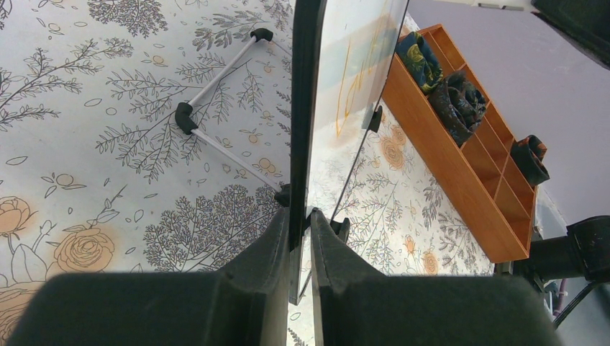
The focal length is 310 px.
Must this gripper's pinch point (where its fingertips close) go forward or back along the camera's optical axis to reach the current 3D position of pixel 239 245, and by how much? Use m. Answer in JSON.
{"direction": "forward", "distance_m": 0.078}

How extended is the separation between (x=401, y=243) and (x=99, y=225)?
0.922 feet

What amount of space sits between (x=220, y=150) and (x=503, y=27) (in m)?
0.662

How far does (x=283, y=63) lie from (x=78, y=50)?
0.602ft

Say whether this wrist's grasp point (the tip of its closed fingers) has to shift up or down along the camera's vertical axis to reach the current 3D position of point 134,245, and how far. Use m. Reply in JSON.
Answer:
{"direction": "down", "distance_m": 0.023}

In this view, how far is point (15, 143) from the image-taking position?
0.171m

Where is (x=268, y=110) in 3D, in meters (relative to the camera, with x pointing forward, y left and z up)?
(0.296, 0.036, 0.063)

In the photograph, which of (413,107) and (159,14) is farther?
(413,107)

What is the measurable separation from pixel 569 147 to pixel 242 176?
758mm

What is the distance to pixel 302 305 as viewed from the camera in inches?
9.39

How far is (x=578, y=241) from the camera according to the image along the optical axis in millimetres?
443

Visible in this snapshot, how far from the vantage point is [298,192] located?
109 millimetres

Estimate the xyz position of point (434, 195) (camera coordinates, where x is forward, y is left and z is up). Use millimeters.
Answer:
(424, -176, -27)

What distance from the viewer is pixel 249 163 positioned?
0.855 ft

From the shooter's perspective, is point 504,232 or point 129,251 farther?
point 504,232

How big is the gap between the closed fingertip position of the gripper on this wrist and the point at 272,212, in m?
0.111

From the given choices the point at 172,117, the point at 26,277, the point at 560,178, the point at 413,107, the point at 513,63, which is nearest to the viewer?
the point at 26,277

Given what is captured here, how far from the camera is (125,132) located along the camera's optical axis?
0.686ft

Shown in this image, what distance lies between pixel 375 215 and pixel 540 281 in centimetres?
35.7

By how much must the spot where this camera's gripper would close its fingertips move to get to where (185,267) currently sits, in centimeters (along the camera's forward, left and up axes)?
(5.1, 7.6, -4.1)

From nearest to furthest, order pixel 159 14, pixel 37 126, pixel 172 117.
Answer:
1. pixel 37 126
2. pixel 172 117
3. pixel 159 14

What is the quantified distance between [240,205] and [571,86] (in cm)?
72.4

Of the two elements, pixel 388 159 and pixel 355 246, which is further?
pixel 388 159

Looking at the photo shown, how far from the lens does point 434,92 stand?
412mm

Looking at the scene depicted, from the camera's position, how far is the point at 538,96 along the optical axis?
2.133ft

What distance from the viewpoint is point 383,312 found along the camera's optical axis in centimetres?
3.1

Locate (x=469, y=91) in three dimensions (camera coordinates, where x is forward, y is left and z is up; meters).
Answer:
(0.462, -0.245, 0.128)
